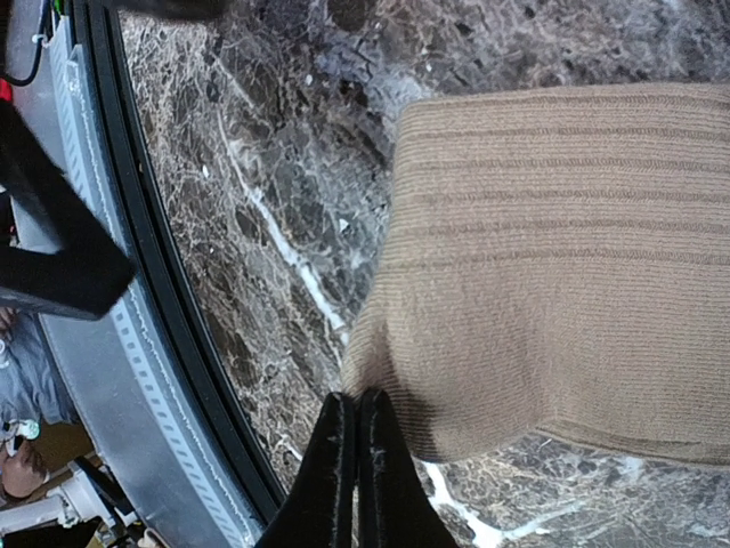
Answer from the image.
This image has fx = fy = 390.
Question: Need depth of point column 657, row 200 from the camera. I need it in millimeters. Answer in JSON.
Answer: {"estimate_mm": 62}

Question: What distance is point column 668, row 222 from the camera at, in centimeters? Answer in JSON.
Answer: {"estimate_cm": 6.2}

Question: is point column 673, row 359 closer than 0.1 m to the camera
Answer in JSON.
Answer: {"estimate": true}

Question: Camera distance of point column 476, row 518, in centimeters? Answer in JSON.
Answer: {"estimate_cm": 12.3}

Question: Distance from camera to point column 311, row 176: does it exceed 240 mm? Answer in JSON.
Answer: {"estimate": false}

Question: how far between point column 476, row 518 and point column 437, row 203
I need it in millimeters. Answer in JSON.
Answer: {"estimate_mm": 118}

